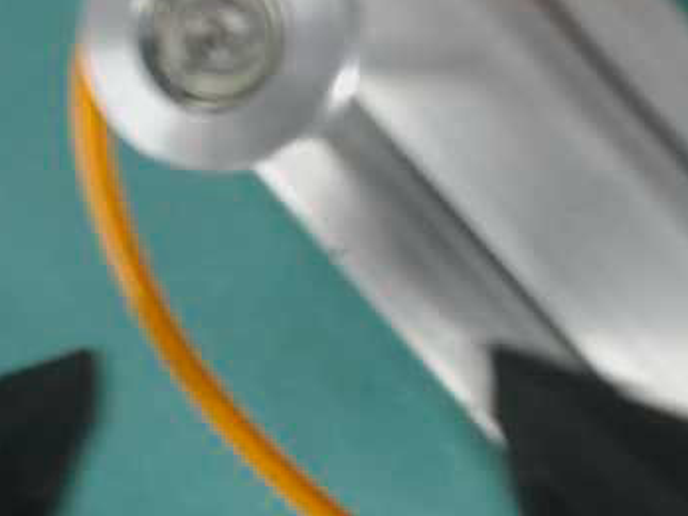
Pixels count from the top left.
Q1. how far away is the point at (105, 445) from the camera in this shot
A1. 0.230 m

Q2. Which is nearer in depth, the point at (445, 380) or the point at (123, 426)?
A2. The point at (445, 380)

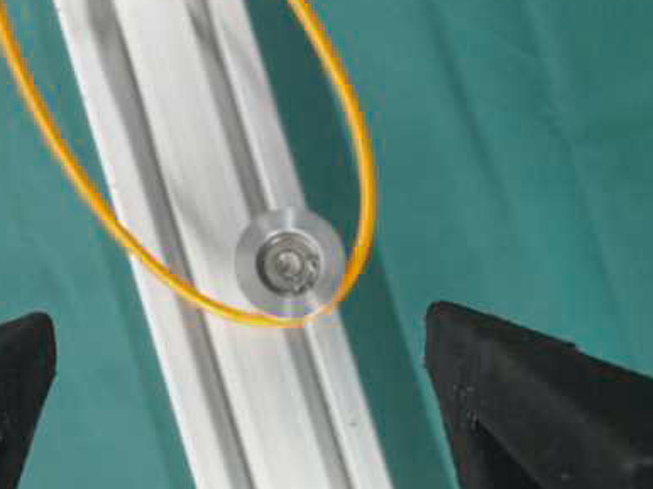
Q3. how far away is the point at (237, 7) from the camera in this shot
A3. 0.362 m

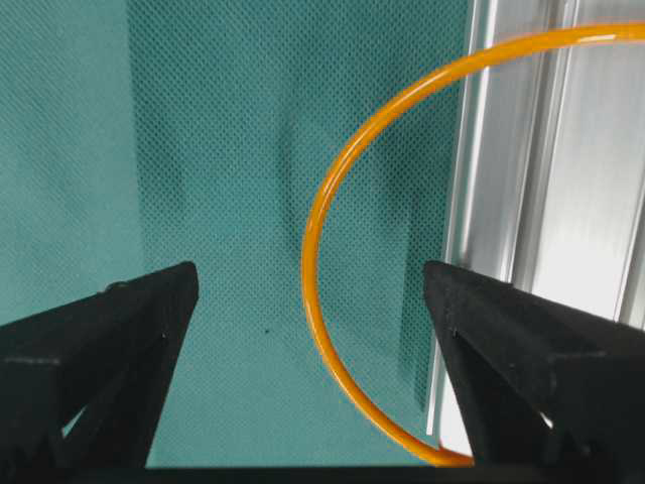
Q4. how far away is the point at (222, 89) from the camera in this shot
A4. 0.184 m

